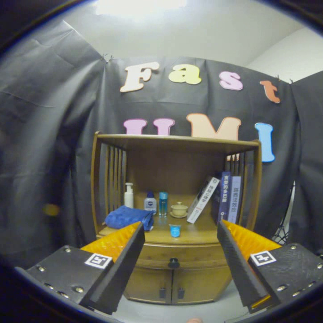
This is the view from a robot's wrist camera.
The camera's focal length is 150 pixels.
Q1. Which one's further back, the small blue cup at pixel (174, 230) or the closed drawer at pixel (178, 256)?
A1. small blue cup

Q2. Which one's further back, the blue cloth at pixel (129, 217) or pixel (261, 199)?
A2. pixel (261, 199)

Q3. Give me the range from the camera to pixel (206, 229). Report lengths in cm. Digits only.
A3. 51.0

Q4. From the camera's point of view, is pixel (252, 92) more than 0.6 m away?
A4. yes

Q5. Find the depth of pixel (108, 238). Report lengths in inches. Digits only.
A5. 4.1

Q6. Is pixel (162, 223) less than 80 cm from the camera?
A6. yes

